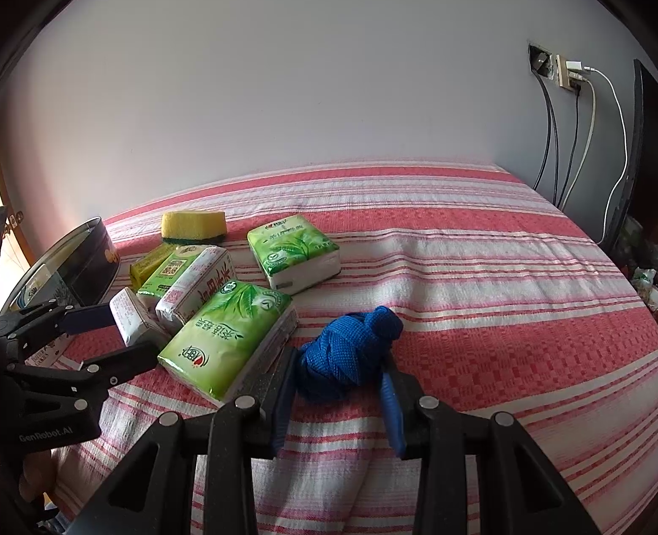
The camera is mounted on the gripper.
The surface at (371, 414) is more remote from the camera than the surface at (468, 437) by six centimetres.
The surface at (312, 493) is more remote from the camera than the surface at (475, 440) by three centimetres.
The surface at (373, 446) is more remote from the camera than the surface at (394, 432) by four centimetres.
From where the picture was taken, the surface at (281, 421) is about eight centimetres away.
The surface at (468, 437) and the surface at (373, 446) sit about six centimetres from each other.
